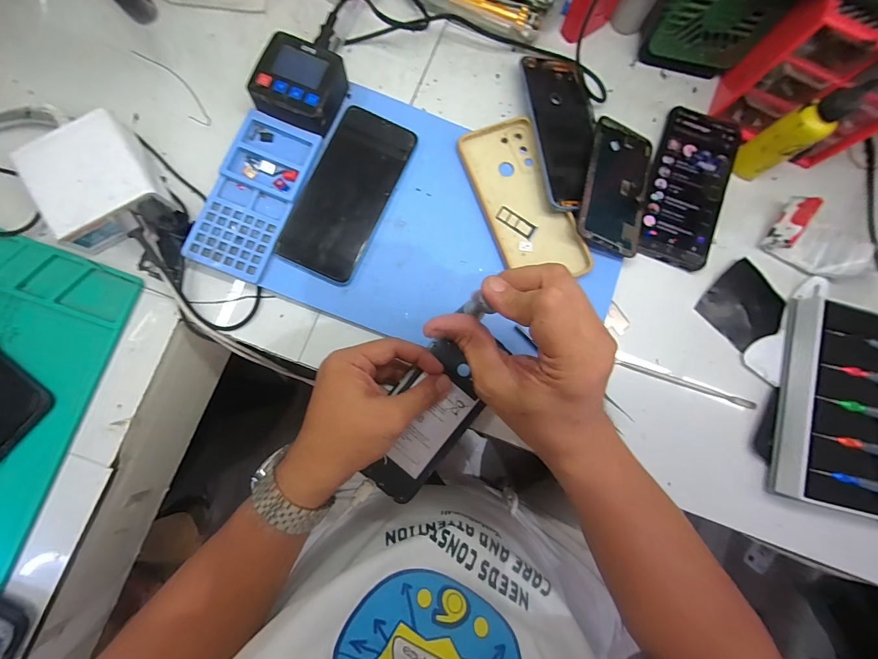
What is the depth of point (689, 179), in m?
0.383
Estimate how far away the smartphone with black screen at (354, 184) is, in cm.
35.2
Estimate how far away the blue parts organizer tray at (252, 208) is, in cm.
34.5
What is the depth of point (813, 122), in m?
0.329
